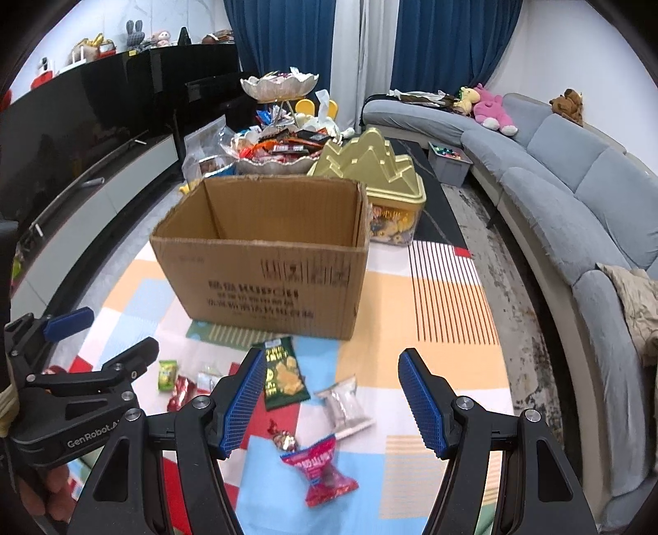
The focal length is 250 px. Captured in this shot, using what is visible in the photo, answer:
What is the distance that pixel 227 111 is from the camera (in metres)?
1.512

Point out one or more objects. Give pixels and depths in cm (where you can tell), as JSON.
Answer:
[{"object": "small wrapped candy", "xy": [284, 440], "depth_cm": 22.4}, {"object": "grey sofa", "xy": [576, 198]}, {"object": "clear bar", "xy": [344, 405]}, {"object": "red candy bag", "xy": [323, 469], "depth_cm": 19.1}]

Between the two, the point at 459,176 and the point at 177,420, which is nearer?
the point at 177,420

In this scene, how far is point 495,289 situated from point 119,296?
1.232m

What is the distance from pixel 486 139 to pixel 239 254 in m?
1.690

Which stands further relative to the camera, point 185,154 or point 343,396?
point 185,154

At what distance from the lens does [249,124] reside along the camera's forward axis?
2.004m

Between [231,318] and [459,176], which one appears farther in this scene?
[459,176]

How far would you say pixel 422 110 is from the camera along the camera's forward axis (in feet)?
4.883

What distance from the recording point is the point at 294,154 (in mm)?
481

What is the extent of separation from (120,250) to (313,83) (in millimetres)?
1312

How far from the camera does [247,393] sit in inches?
3.61

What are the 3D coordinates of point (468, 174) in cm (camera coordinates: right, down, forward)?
(100.3, -80.3, 155.9)

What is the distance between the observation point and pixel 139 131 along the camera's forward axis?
1.126 meters

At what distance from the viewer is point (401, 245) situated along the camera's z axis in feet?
1.477

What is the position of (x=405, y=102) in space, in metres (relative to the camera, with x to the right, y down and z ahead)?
(0.570, -1.417, 1.561)

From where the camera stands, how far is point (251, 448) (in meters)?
0.227

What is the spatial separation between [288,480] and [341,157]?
455mm
